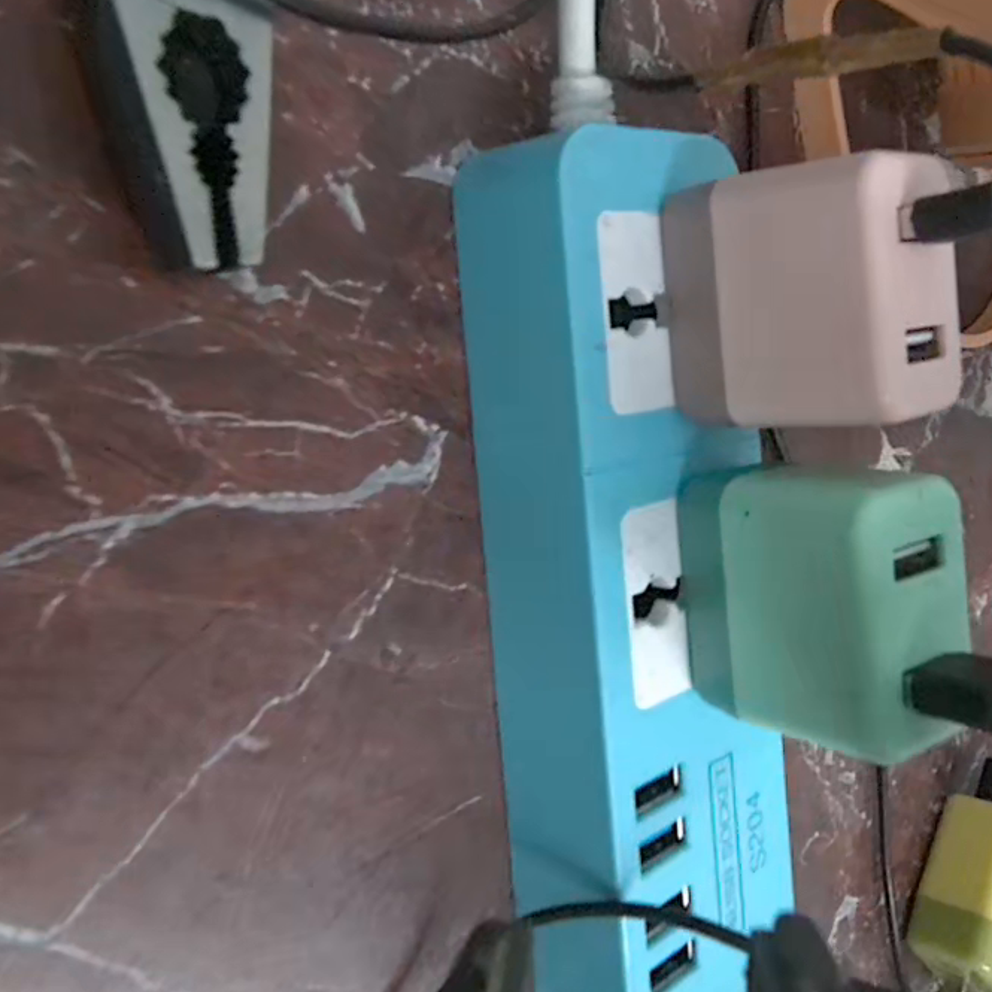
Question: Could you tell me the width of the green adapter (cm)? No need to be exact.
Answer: ~5 centimeters

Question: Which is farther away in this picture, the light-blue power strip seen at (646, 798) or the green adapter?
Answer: The light-blue power strip

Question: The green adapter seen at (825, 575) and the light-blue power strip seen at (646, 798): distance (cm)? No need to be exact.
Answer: ~6 centimeters

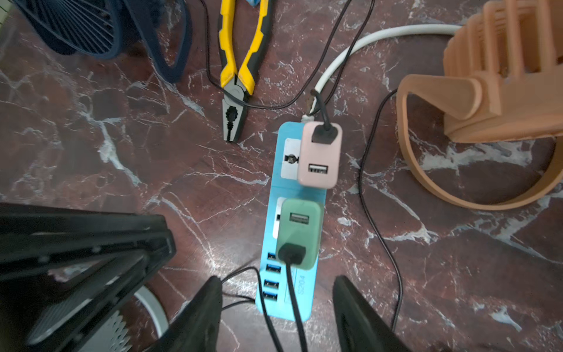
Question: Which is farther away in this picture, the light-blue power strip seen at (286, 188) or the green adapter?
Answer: The light-blue power strip

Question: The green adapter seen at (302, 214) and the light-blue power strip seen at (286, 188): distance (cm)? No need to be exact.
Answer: ~5 centimeters

